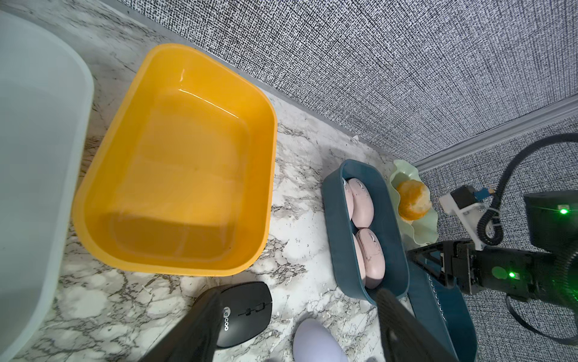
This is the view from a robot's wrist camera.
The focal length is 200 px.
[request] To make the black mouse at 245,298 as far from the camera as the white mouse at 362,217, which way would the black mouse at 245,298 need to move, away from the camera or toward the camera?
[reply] Away from the camera
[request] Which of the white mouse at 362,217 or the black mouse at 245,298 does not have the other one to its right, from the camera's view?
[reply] The white mouse
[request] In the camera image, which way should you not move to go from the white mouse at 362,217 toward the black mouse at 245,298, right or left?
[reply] Right
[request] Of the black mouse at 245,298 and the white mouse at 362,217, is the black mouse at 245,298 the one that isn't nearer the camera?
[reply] No
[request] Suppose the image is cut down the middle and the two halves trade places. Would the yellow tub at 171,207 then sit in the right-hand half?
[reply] Yes
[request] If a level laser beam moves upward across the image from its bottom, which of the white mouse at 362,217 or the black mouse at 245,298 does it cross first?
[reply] The black mouse
